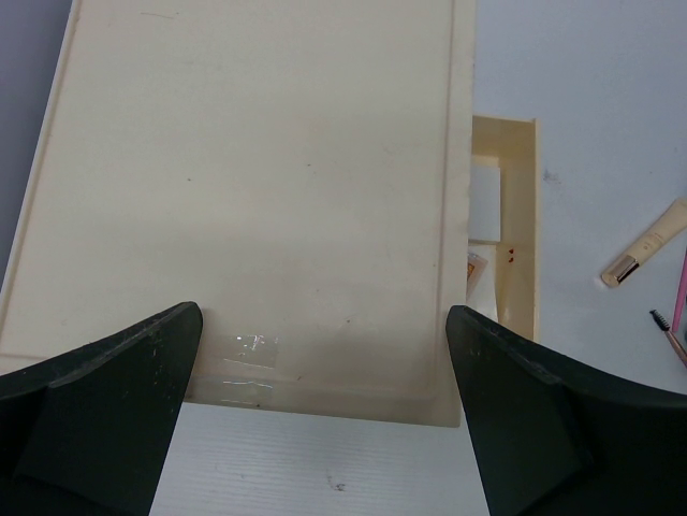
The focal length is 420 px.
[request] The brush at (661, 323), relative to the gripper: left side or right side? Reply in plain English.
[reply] I'd say right.
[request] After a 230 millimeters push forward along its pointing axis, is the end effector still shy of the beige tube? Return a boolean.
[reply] false
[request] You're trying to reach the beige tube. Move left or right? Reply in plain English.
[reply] Right, that's it.
